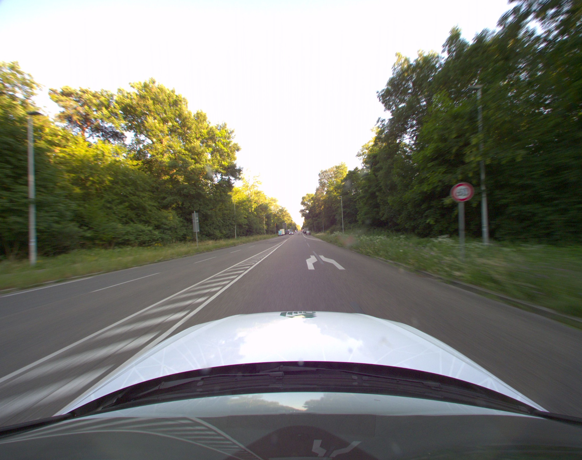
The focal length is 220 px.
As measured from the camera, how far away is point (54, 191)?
589 inches

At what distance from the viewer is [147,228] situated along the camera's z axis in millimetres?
22141

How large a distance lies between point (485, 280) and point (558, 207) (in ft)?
23.3

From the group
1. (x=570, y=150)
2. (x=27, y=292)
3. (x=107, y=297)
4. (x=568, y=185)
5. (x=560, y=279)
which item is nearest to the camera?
(x=560, y=279)

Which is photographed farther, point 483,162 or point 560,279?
point 483,162

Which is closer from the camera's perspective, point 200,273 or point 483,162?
point 200,273

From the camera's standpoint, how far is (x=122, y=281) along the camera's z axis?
28.0 feet

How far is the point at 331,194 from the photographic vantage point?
227 ft

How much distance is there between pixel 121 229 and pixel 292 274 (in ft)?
60.8

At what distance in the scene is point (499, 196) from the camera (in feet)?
34.8

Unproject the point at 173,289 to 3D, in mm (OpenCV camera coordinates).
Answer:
(-3561, 1760, 6357)

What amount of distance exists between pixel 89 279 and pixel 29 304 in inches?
164

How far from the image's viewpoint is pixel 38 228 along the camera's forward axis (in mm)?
12391

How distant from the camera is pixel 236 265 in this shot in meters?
10.7

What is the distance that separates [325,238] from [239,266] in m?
26.8

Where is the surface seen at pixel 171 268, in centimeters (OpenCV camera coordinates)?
(-658, 207, 1158)

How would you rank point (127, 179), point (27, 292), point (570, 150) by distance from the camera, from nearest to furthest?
point (27, 292) < point (570, 150) < point (127, 179)

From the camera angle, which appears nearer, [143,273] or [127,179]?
[143,273]

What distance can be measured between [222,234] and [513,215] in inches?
1495

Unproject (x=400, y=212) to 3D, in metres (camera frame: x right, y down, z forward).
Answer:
(10.33, -1.55, 21.34)

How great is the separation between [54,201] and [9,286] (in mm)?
9448

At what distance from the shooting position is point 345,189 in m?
51.4

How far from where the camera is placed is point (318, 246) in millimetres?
22324
